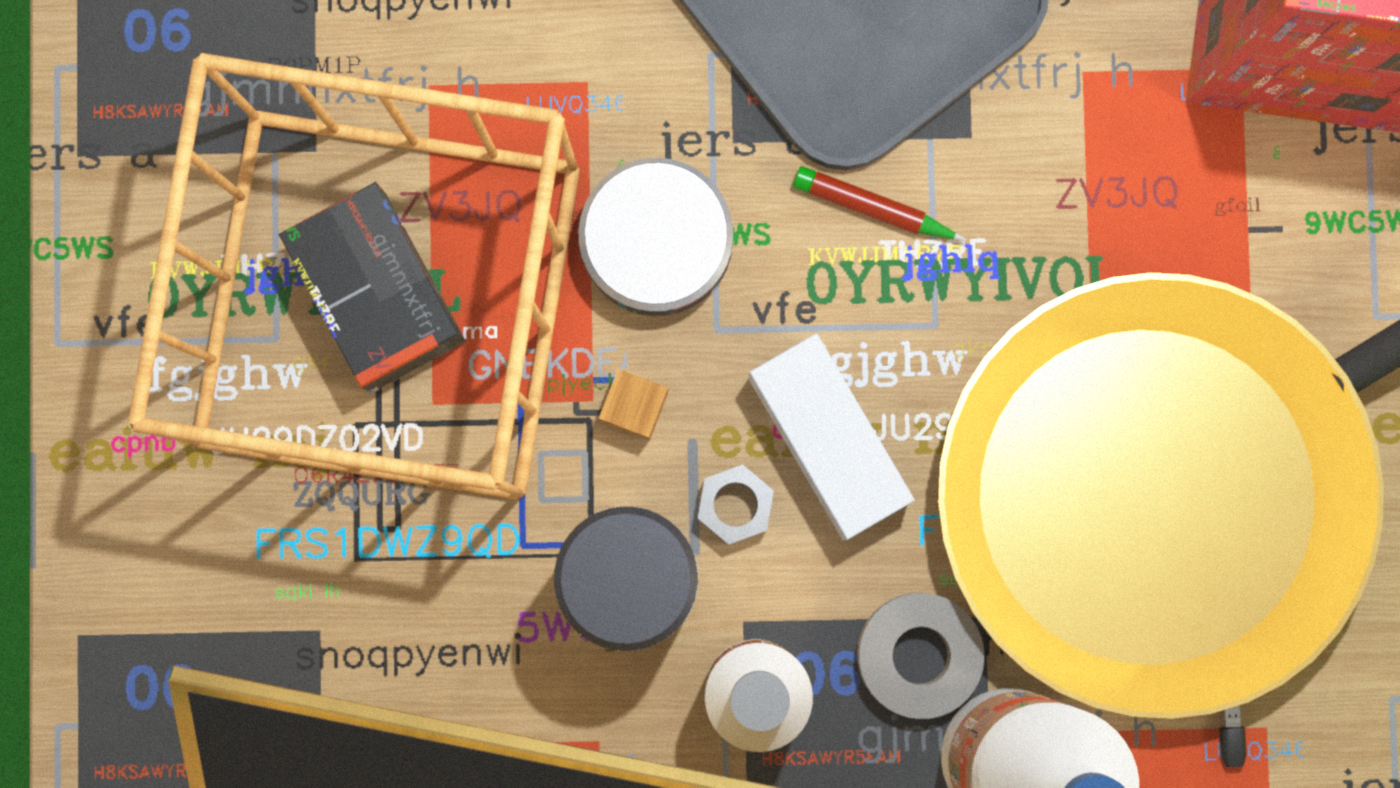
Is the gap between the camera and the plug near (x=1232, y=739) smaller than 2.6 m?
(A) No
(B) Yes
B
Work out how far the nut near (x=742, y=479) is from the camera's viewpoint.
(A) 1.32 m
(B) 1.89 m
A
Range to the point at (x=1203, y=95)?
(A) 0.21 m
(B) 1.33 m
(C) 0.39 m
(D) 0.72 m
B
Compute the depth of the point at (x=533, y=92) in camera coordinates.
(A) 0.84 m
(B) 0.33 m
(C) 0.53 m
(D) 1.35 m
D
